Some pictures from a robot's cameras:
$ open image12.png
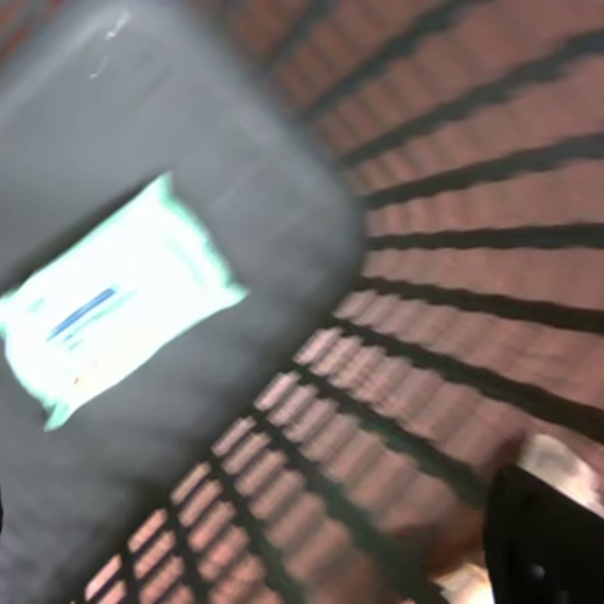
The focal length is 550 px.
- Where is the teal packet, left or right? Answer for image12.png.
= left
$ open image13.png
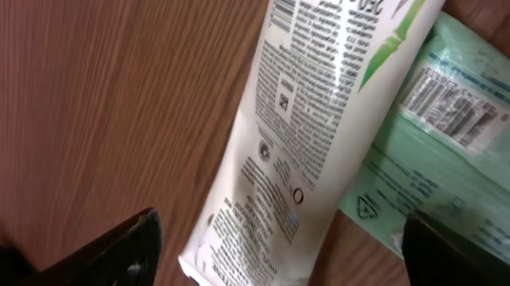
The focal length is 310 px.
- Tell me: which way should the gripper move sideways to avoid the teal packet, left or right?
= left
